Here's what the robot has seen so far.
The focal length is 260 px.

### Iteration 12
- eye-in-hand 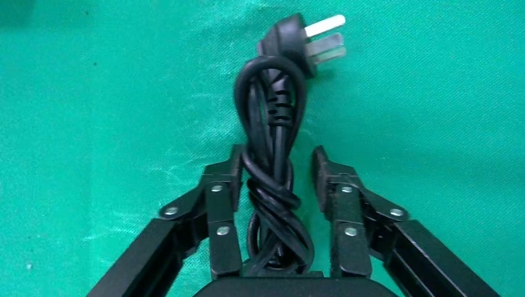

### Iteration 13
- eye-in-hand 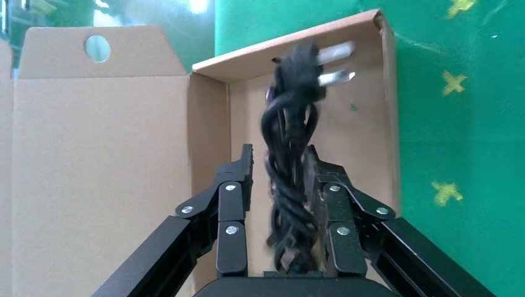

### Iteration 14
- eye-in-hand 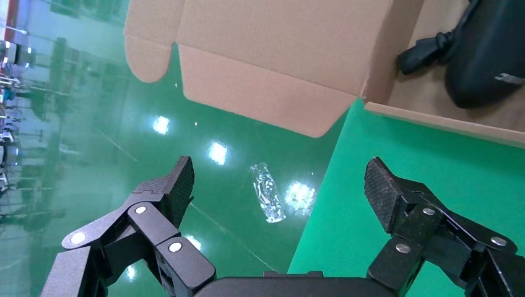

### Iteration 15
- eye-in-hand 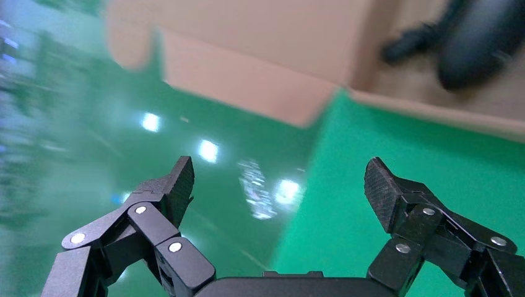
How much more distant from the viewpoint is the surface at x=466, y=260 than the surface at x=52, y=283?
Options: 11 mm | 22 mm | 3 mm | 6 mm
22 mm
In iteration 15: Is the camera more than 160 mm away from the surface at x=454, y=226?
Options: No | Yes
No
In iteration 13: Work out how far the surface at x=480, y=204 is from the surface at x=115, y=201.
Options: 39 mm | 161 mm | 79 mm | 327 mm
327 mm
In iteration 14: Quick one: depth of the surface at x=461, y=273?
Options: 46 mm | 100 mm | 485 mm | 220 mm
100 mm
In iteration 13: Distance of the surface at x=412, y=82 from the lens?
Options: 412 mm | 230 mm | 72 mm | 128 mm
230 mm
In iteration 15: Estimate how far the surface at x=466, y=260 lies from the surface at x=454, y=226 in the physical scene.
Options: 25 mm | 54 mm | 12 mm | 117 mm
12 mm
